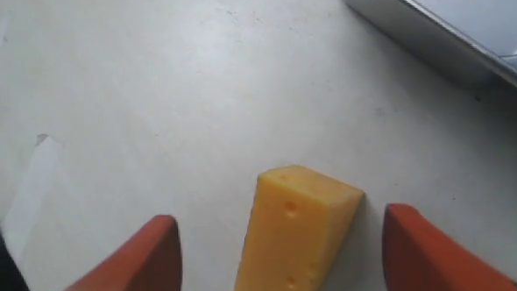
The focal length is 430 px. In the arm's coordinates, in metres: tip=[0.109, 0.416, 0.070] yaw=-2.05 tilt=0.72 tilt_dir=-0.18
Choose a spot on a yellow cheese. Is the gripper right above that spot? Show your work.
Yellow cheese: at (293, 259)
Going straight down, the gripper lands at: (308, 253)
Offset right in the picture ≈ -0.006 m
Offset up in the picture ≈ -0.002 m
Picture right, in the arm's axes = (cos(yaw), sin(yaw)) = (cos(-2.05), sin(-2.05)) = (-0.461, -0.887)
Picture up, in the arm's axes = (-sin(yaw), cos(yaw)) = (0.887, -0.461)
Move = offset right × picture right + offset up × picture up = -0.006 × (-0.461, -0.887) + (-0.002) × (0.887, -0.461) = (0.001, 0.006) m
Goal = tip + move = (0.109, 0.416) + (0.001, 0.006) = (0.110, 0.422) m
Length of the move = √(0.001² + 0.006²) = 0.006 m
Lined up (within 0.02 m)? 0.006 < 0.02, so yes
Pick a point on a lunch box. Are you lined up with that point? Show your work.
Lunch box: at (421, 17)
Going straight down, the gripper lands at: (308, 253)
Offset right in the picture ≈ 0.045 m
Offset up in the picture ≈ 0.082 m
Picture right, in the arm's axes = (cos(yaw), sin(yaw)) = (cos(-2.05), sin(-2.05)) = (-0.461, -0.887)
Picture up, in the arm's axes = (-sin(yaw), cos(yaw)) = (0.887, -0.461)
Move = offset right × picture right + offset up × picture up = 0.045 × (-0.461, -0.887) + 0.082 × (0.887, -0.461) = (0.052, -0.078) m
Goal = tip + move = (0.109, 0.416) + (0.052, -0.078) = (0.161, 0.338) m
Length of the move = √(0.052² + (-0.078)²) = 0.094 m
Lined up (within 0.02 m)? 0.094 ≥ 0.02, so no
